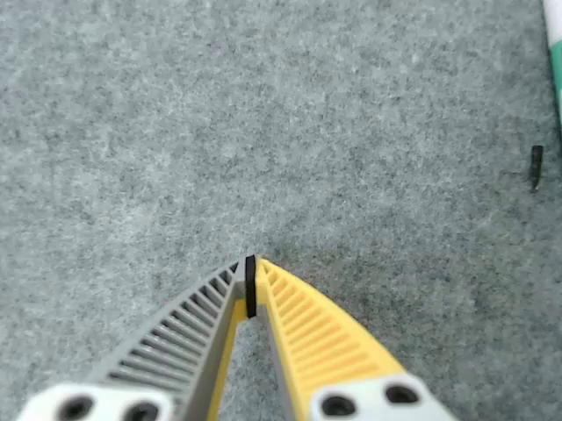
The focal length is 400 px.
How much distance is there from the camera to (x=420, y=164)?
0.133 metres

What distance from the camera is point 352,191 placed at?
13.4 cm

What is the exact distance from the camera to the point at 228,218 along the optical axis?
137mm

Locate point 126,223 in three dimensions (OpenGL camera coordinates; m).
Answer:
(-0.051, -0.006, -0.140)

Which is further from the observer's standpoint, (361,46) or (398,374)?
(361,46)

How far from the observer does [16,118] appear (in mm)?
146

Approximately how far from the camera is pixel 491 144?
131 millimetres

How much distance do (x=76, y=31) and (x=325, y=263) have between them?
4.82 inches

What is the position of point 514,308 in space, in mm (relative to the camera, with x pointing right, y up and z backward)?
(77, -32, -128)

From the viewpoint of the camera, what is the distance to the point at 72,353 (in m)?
0.139

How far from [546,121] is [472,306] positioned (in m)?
0.065

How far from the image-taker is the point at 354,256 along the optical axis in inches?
5.24

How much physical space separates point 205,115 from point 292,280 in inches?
2.59

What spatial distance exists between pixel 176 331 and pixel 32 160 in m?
0.092

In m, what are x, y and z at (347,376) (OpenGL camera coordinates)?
(0.016, -0.035, -0.082)

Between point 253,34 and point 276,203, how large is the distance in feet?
0.197

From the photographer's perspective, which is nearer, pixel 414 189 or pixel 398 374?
pixel 398 374

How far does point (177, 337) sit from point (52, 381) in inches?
3.11

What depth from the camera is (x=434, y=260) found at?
131 millimetres

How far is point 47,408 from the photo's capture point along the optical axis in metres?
0.067

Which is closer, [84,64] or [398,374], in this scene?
[398,374]
